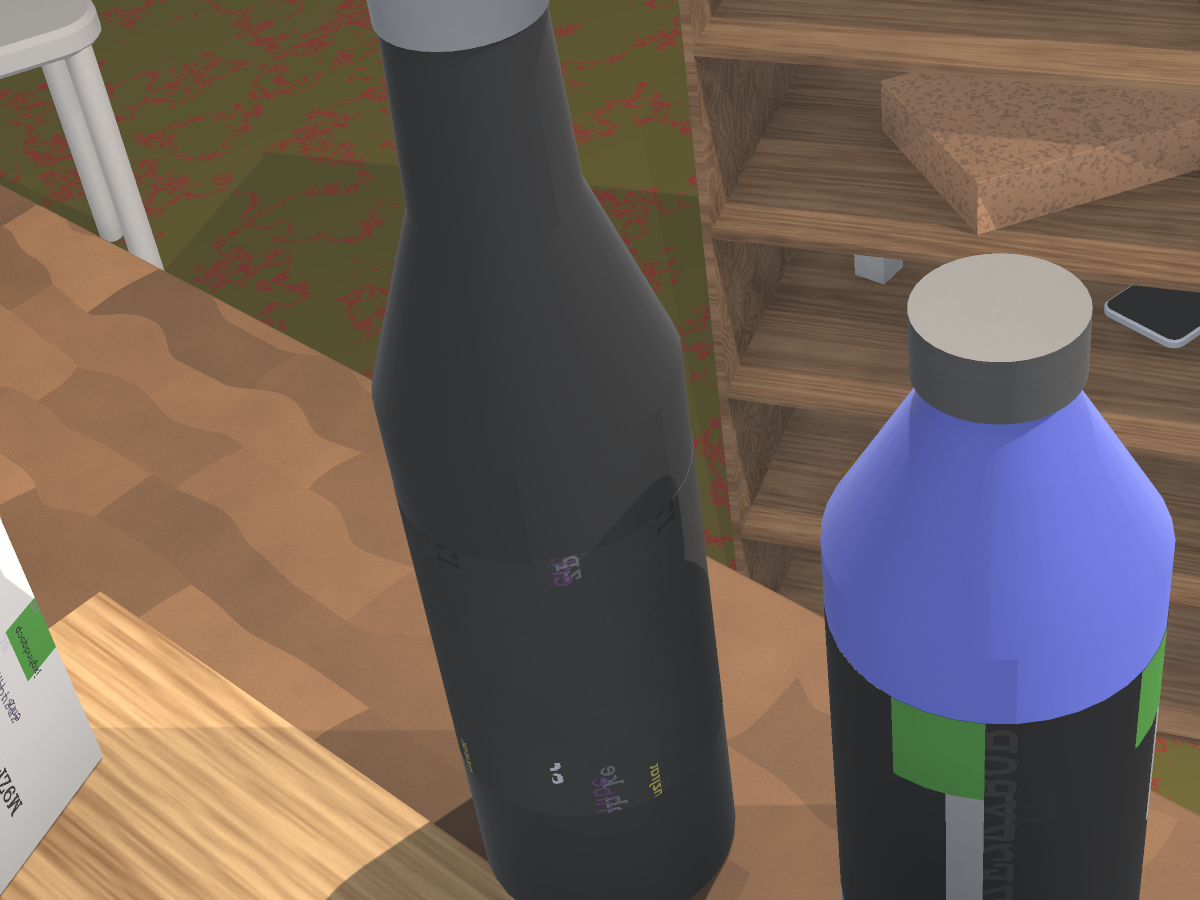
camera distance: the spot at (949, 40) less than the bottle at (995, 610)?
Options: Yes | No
No
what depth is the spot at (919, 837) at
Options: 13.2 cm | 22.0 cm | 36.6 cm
36.6 cm
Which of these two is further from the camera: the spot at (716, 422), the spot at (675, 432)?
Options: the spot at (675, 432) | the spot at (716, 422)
the spot at (716, 422)
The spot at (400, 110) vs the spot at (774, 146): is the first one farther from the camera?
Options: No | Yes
No
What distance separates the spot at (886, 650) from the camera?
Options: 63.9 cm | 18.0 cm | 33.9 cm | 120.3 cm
33.9 cm
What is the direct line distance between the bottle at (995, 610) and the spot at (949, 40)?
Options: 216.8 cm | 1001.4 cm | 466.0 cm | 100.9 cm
100.9 cm
